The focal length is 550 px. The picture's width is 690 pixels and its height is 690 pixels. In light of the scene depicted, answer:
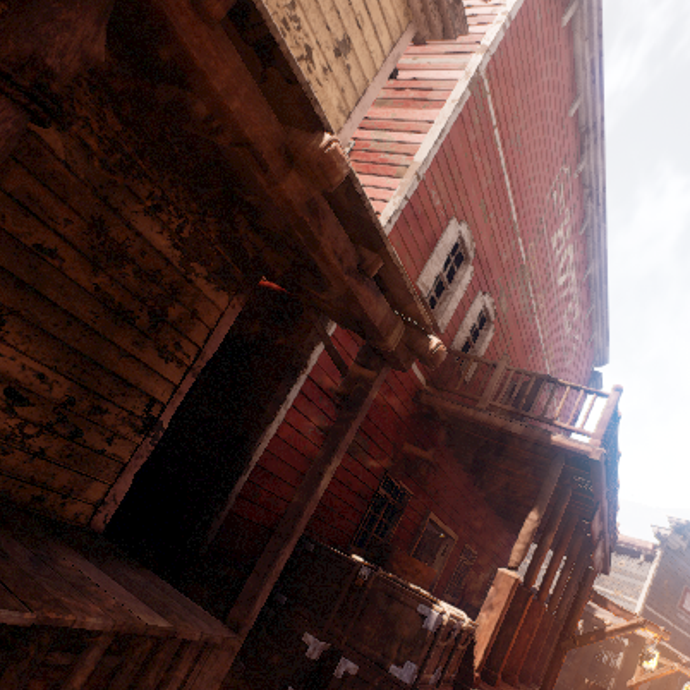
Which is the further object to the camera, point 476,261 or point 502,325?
point 502,325

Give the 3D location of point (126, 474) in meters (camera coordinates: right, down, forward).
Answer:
(-2.00, 1.22, 5.16)

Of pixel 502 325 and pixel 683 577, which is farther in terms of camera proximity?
pixel 683 577

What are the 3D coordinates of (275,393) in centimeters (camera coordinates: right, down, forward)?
(-84, 64, 692)

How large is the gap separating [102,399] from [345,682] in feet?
12.6

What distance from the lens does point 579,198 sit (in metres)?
14.1

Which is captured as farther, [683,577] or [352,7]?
[683,577]

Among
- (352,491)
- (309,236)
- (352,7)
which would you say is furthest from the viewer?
(352,491)

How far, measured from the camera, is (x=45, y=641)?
2727mm

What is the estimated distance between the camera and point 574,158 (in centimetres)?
1298

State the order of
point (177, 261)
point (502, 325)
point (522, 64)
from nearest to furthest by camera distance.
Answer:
point (177, 261) → point (522, 64) → point (502, 325)

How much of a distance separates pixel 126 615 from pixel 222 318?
122 inches

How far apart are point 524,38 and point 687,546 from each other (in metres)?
21.0

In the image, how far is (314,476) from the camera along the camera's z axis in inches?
174

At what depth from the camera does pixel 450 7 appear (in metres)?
7.00

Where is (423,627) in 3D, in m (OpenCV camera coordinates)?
(0.85, 3.07, 5.57)

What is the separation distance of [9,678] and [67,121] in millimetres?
3541

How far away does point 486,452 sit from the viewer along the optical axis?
1070 centimetres

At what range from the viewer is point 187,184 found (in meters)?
5.07

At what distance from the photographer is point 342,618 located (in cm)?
603

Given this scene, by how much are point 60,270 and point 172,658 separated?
9.66 feet

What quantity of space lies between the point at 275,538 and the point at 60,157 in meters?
3.16

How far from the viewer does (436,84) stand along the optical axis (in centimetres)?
879
